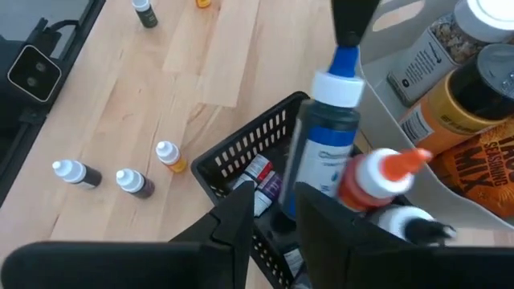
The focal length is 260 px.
(1) Would the gripper still be short of the bottle seen at [72, 171] after advancing 24 cm in the direction it points? Answer in JSON.
Solution: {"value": false}
(2) Would the gripper still be short of the white cap seen at [336, 89] after advancing 2.4 cm in the direction it points? Answer in JSON.
Solution: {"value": true}
(3) How far is the white cap seen at [336, 89] from the tool's pointing line, up or down, in the wrist camera image in centimeters? Answer in JSON. Count down as positive.
Solution: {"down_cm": -3.6}
(4) Relative to the gripper, how far over to the left or right is the white cap seen at [336, 89] in centimeters? Answer in JSON. Use signs: + is right.
Solution: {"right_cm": 3.2}
(5) State the lateral offset of the bottle seen at [72, 171] with respect to the gripper tips. (Unit: centimeters) Answer in JSON. Positive means right.
Solution: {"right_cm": -16.1}
